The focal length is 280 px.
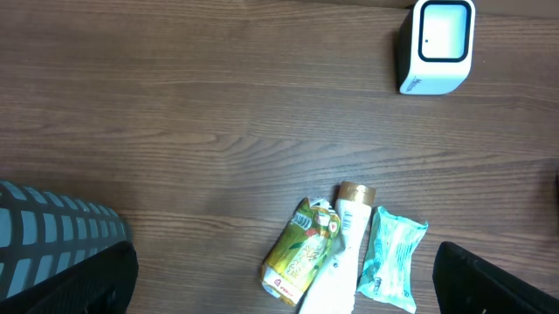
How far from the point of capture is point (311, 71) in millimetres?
467

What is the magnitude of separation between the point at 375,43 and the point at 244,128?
267 millimetres

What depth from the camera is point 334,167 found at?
1.423ft

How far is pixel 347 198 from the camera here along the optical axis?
14.79 inches

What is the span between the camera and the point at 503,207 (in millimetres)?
426

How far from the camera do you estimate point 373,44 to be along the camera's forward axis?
48.1 centimetres

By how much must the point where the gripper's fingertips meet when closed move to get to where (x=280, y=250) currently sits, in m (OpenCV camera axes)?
(0.001, 0.089, 0.278)

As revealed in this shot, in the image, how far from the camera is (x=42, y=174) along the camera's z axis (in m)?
0.422

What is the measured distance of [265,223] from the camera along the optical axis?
0.413 meters

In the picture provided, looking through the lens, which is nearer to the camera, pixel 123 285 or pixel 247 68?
pixel 123 285

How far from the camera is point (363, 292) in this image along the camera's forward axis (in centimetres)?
37.8

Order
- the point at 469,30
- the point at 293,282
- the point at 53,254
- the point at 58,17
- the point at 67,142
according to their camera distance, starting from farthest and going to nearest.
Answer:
1. the point at 58,17
2. the point at 67,142
3. the point at 469,30
4. the point at 293,282
5. the point at 53,254

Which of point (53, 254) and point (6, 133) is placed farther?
point (6, 133)

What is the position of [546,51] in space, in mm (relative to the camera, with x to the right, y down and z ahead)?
(457, -183, 484)

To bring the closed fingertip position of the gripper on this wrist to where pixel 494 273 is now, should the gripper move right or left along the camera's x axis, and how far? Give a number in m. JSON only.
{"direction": "right", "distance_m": 0.053}

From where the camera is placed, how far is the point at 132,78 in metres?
0.458

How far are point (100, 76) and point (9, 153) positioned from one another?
7.01 inches

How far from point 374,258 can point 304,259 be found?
99 millimetres

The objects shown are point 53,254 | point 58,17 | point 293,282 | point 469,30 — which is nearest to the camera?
point 53,254

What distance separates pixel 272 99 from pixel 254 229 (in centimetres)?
20.4

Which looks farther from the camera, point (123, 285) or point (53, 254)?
point (53, 254)

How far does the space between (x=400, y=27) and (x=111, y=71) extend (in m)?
0.477

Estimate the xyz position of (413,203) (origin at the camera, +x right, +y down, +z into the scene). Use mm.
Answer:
(199, 69, 424)

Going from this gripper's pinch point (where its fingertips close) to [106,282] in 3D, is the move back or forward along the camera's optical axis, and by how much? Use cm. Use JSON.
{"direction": "back", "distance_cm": 1.7}

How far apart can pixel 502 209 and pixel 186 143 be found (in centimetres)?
49.2

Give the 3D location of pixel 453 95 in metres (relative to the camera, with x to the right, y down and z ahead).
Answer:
(0.285, -0.103, 0.464)

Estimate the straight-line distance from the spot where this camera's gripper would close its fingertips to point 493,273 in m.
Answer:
0.059
